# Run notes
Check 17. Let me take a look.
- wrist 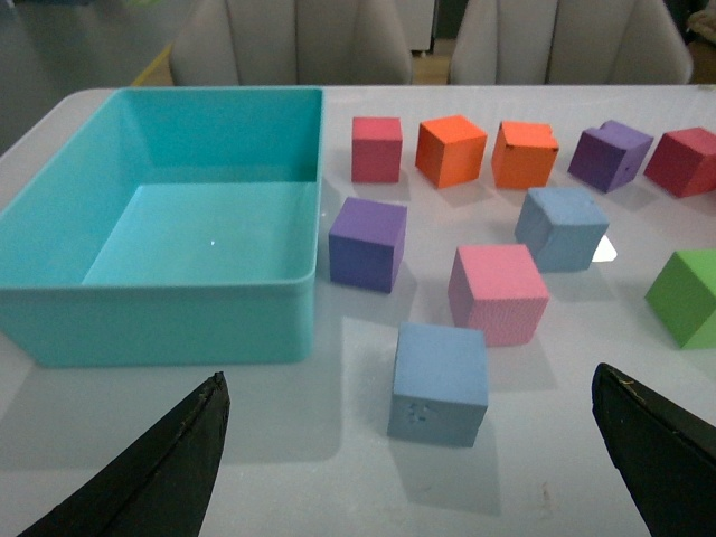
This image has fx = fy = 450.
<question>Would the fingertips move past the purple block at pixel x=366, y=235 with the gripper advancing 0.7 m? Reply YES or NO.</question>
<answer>YES</answer>
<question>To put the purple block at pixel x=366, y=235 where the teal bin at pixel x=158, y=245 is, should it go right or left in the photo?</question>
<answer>Left</answer>
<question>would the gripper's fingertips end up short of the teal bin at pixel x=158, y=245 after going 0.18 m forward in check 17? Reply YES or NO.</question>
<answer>YES</answer>
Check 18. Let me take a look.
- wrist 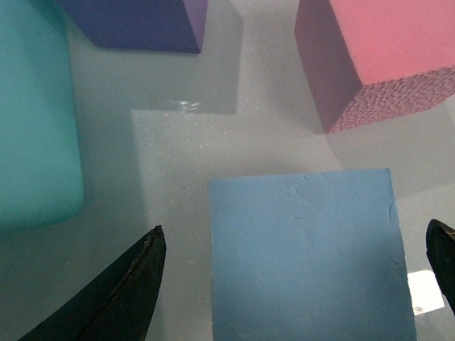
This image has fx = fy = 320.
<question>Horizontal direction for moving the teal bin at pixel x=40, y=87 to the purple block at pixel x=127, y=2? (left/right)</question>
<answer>Right</answer>
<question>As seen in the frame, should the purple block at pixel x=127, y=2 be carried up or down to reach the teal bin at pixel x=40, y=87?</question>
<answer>Down</answer>
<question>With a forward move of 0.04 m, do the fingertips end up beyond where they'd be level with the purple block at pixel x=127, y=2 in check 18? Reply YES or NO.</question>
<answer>NO</answer>
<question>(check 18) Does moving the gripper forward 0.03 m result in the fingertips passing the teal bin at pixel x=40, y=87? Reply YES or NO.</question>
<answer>NO</answer>
